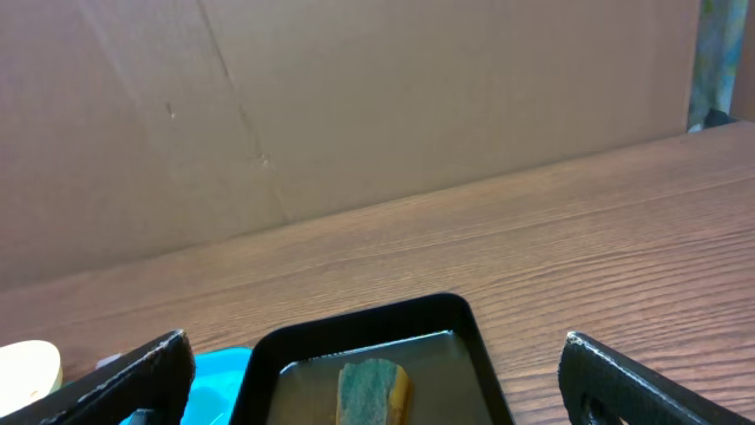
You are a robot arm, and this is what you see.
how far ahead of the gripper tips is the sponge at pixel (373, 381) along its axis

Approx. 5.0 inches.

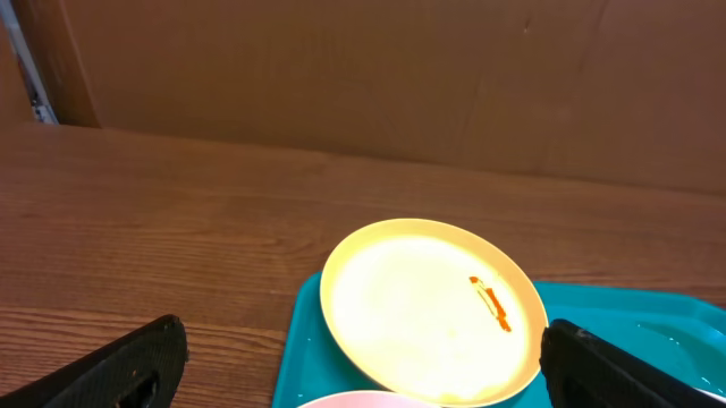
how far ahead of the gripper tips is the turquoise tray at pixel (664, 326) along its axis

Approx. 7.3 inches.

